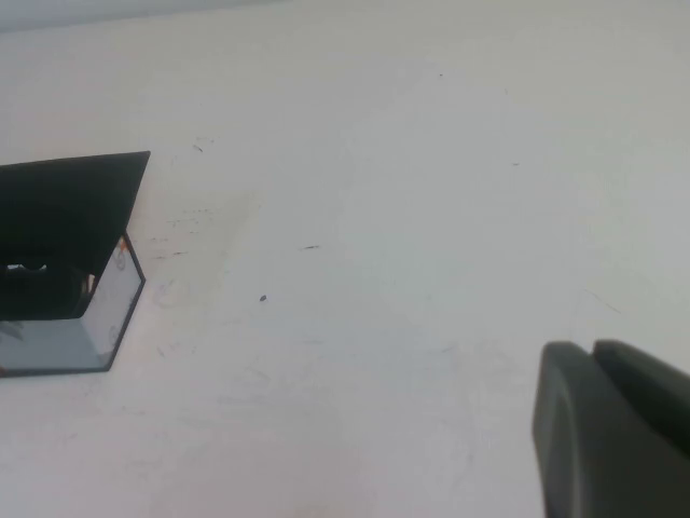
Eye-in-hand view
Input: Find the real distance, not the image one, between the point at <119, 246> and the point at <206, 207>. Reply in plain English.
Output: approx 8.2 cm
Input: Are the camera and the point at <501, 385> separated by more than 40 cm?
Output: No.
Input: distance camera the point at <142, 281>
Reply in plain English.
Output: The camera is 37.0 cm from the point at <142, 281>.
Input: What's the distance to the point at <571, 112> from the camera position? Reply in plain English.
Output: The depth is 45.3 cm.
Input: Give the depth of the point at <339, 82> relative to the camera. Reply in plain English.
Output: The camera is 52.8 cm from the point at <339, 82>.
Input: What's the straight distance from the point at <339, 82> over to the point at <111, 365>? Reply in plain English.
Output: My estimate is 30.7 cm.
